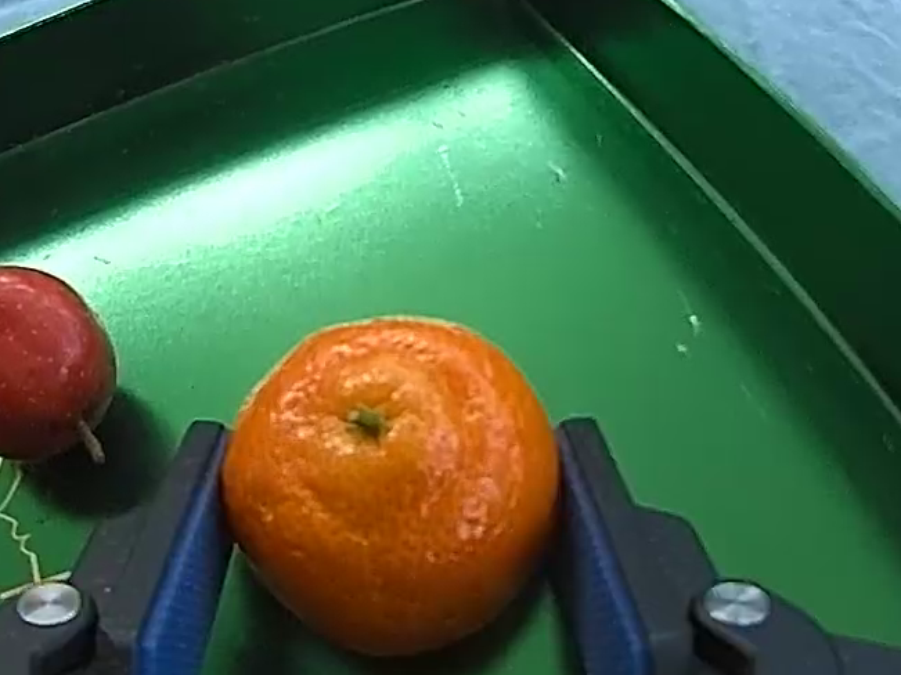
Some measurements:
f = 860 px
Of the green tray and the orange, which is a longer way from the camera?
The green tray.
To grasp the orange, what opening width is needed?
Roughly 4.2cm.
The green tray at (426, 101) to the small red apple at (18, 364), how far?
Roughly 10.9cm.
